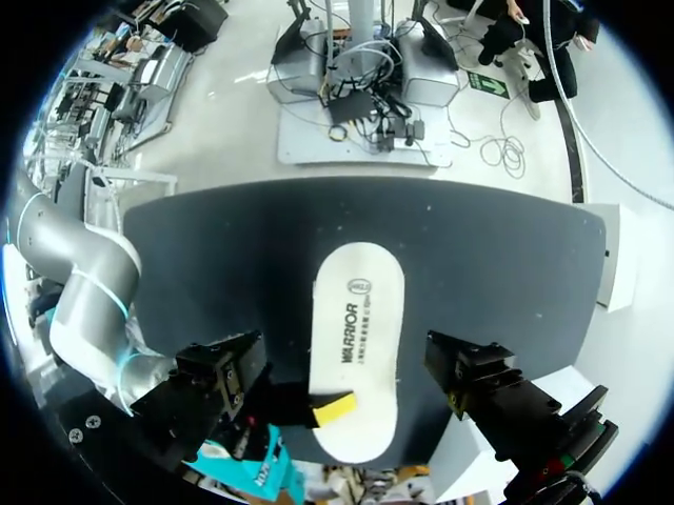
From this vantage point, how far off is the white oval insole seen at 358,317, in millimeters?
The camera sees the white oval insole seen at 358,317 at a depth of 160 millimetres.

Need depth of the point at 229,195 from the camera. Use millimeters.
From where the picture was taken, the point at 229,195 is about 308 millimetres away.

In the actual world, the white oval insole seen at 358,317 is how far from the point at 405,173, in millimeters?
distance from the white oval insole seen at 358,317 to the point at 405,173 is roughly 941 millimetres

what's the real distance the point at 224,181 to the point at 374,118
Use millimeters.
The Euclidean distance from the point at 224,181 to the point at 374,118 measures 829 millimetres.

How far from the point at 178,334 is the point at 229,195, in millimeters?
Between the point at 229,195 and the point at 178,334, the distance is 330 millimetres.

